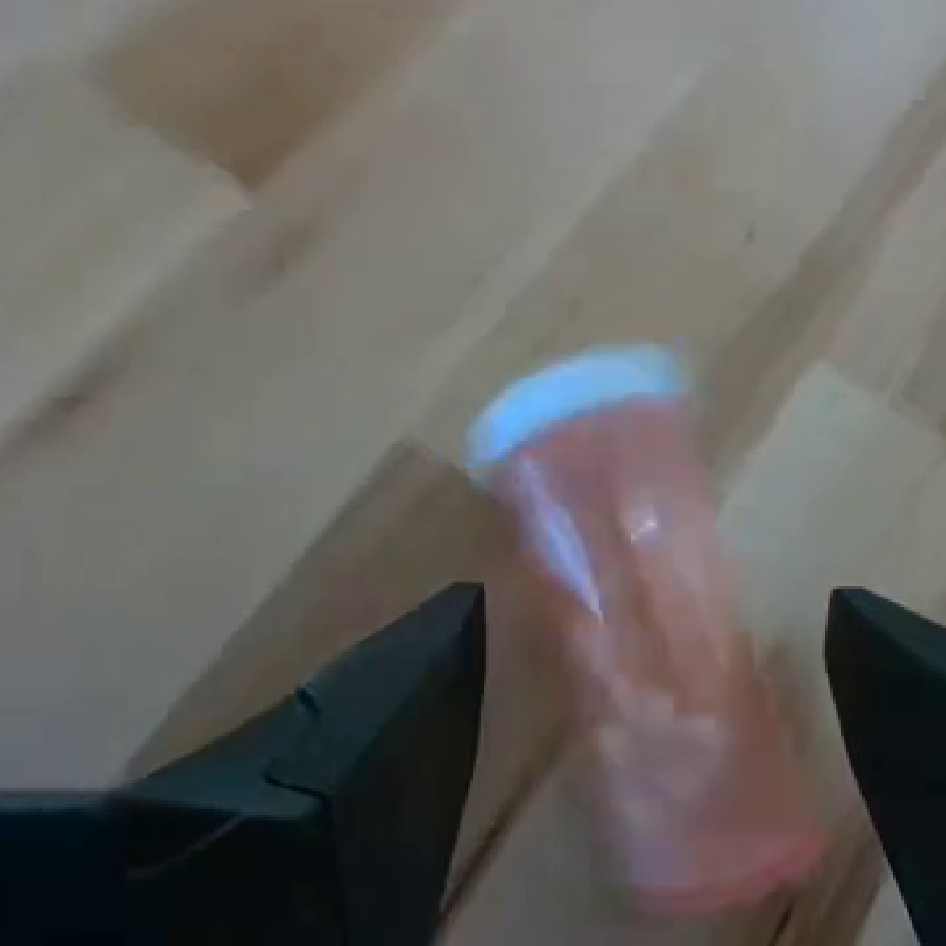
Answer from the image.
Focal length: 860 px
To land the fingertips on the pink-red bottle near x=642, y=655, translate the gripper 4 mm to the left, 3 mm down and 1 mm back.
